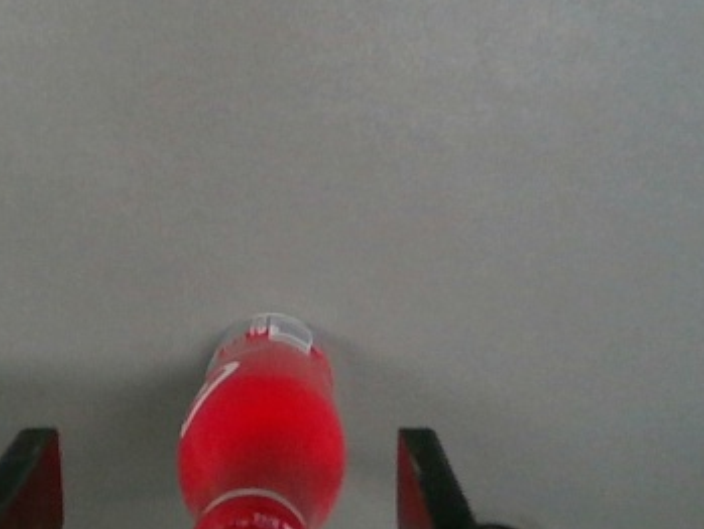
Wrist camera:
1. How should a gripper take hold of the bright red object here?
Centre it between the jaws and close them gently so it isn't crushed or knocked away.
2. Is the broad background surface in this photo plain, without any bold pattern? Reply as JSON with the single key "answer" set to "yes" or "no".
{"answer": "yes"}
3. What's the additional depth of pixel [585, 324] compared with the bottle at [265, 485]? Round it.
approx. 0.16 meters
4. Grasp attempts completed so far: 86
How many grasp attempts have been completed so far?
86 attempts
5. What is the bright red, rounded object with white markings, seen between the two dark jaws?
a bottle
